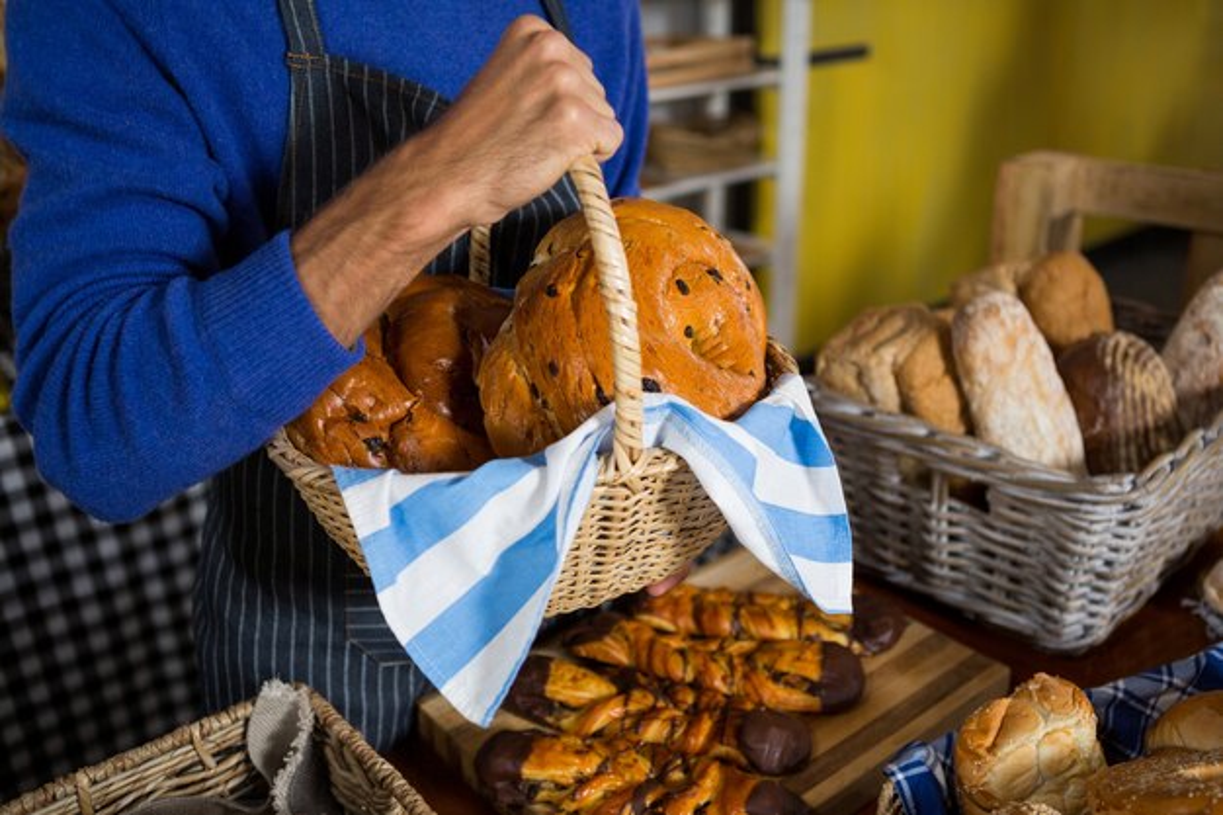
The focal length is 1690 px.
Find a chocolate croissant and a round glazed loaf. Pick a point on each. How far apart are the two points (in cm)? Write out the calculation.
Chocolate croissant: at (659, 714), depth ≈ 119.7 cm
Round glazed loaf: at (669, 319), depth ≈ 93.8 cm
Difference across the image ≈ 26.6 cm
Depth difference = 119.7 − 93.8 = 25.9 cm
Straight-line distance = √(difference across the image² + depth difference²) = √(26.6² + 25.9²) = 37.1 cm
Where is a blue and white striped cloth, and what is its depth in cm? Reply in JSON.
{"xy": [536, 509], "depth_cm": 88.2}
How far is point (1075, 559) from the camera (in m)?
1.256
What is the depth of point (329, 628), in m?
1.284
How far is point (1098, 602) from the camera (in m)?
1.278
